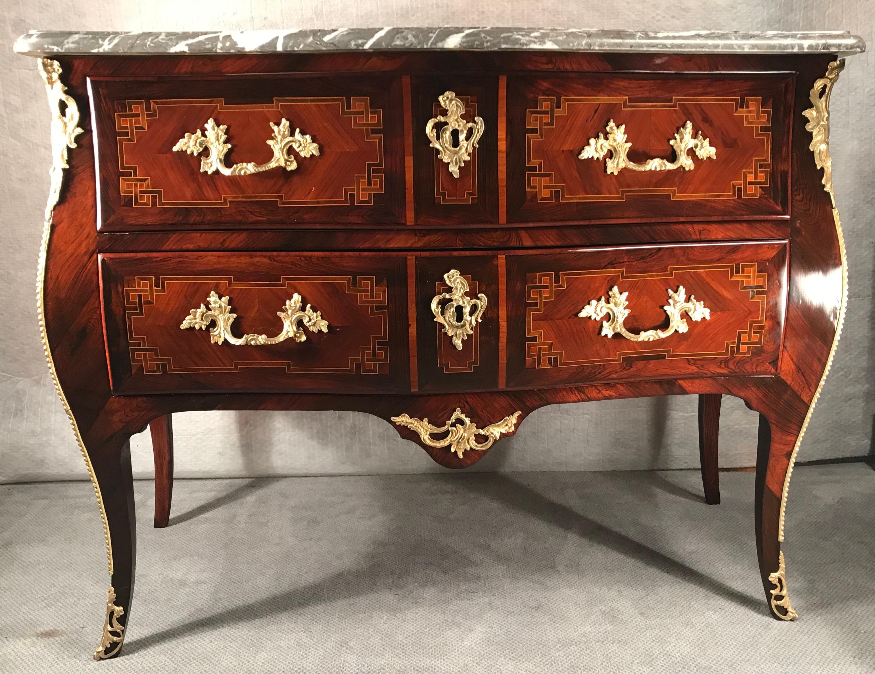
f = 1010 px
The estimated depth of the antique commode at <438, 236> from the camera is 1.38 m.
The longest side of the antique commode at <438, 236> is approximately 1.09 m.
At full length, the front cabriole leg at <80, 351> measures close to 0.83 m.
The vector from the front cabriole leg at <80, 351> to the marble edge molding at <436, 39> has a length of 0.65 m.
